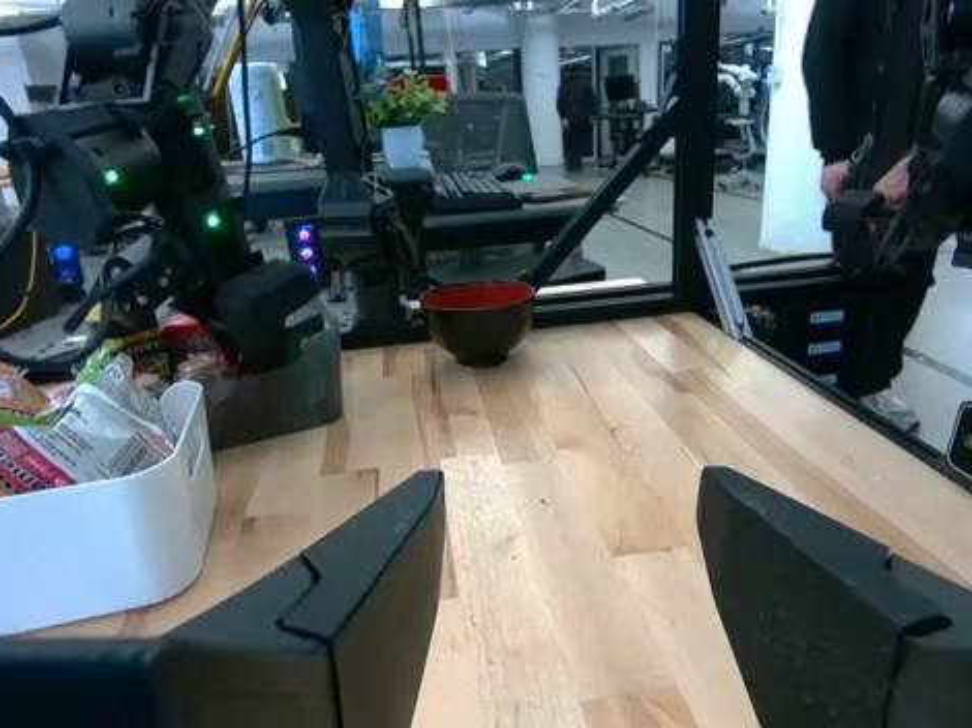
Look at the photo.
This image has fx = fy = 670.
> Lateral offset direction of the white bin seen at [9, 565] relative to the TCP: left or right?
left
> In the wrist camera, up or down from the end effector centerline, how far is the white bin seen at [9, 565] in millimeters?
down: 144 mm
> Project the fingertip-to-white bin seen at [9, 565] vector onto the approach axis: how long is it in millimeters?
179 mm
